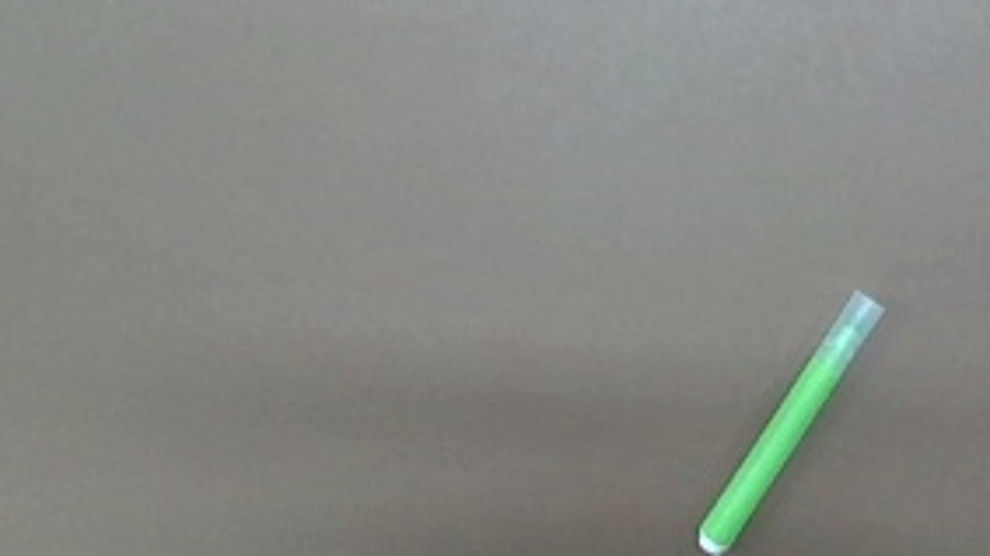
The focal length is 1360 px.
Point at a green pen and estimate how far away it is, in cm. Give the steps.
Location: (858, 319)
Edges: (705, 552), (872, 298)
Span in pixels = sqrt((872 - 705)^2 + (552 - 298)^2) = 304 px
Real span: about 13.3 cm
Depth = focal length * real span / span in pixels = 1360 * 13.3 / 304 = 59.5 cm
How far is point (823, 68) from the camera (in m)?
0.58
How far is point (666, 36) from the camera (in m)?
0.58
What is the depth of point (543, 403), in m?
0.60
